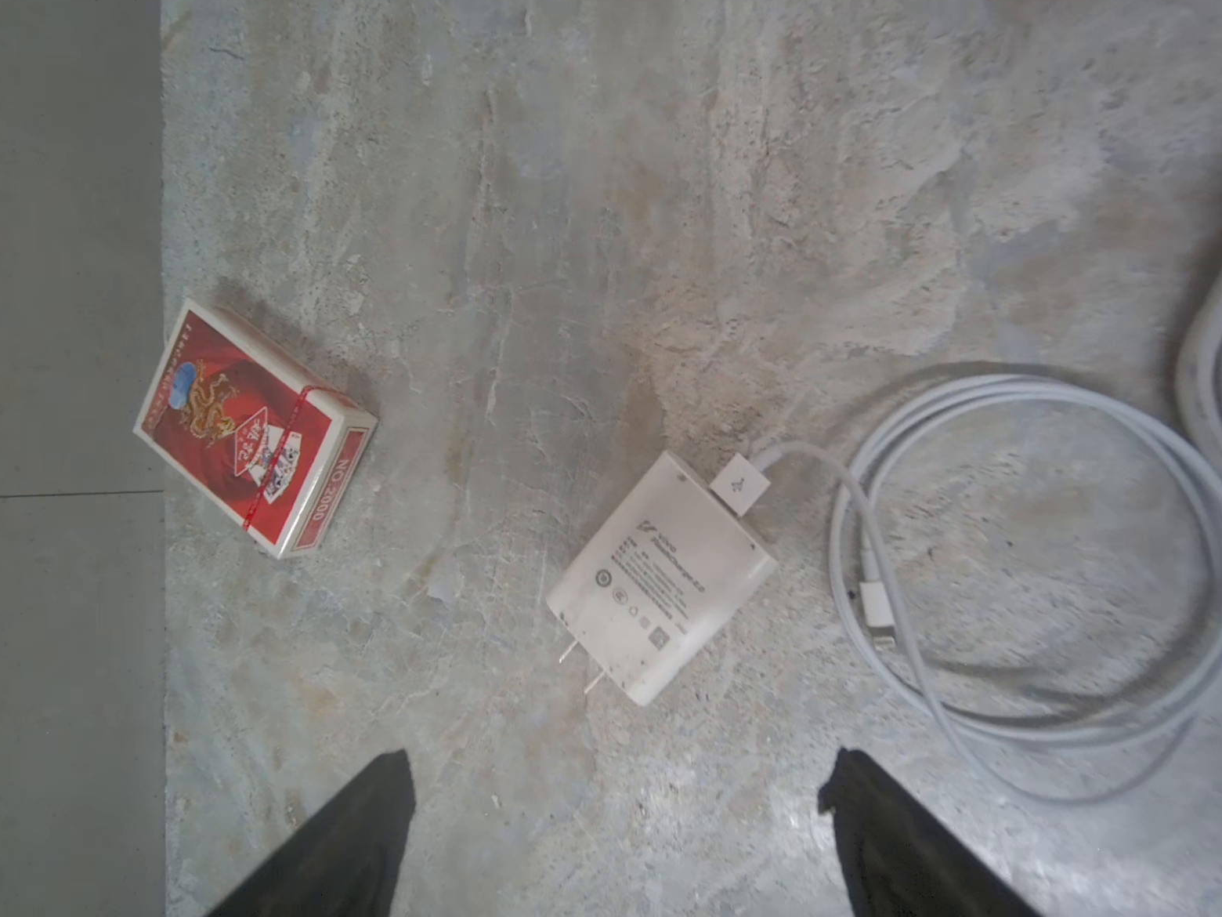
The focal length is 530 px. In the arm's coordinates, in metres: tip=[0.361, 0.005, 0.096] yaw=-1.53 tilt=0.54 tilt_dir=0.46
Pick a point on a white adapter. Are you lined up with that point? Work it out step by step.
White adapter: at (663, 578)
Where the gripper would land: (675, 658)
Offset right in the picture ~ -0.003 m
Offset up in the picture ~ 0.021 m
Picture right, in the arm's axes = (cos(yaw), sin(yaw)) = (cos(-1.53), sin(-1.53)) = (0.041, -0.999)
Picture up, in the arm's axes = (-sin(yaw), cos(yaw)) = (0.999, 0.041)
Move = offset right * picture right + offset up * picture up = -0.003 * (0.041, -0.999) + 0.021 * (0.999, 0.041) = (0.021, 0.004) m
Goal = tip + move = (0.361, 0.005) + (0.021, 0.004) = (0.382, 0.009) m
Distance to move = sqrt(0.021**2 + 0.004**2) = 0.021 m
Lined up (within 0.02 m)? 0.021 >= 0.02, so no
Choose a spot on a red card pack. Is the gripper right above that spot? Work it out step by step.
Red card pack: at (255, 428)
Where the gripper would land: (675, 658)
Offset right in the picture ~ -0.158 m
Offset up in the picture ~ 0.068 m
Picture right, in the arm's axes = (cos(yaw), sin(yaw)) = (cos(-1.53), sin(-1.53)) = (0.041, -0.999)
Picture up, in the arm's axes = (-sin(yaw), cos(yaw)) = (0.999, 0.041)
Move = offset right * picture right + offset up * picture up = -0.158 * (0.041, -0.999) + 0.068 * (0.999, 0.041) = (0.061, 0.161) m
Goal = tip + move = (0.361, 0.005) + (0.061, 0.161) = (0.422, 0.166) m
Distance to move = sqrt(0.061**2 + 0.161**2) = 0.172 m
Lined up (within 0.02 m)? 0.172 >= 0.02, so no
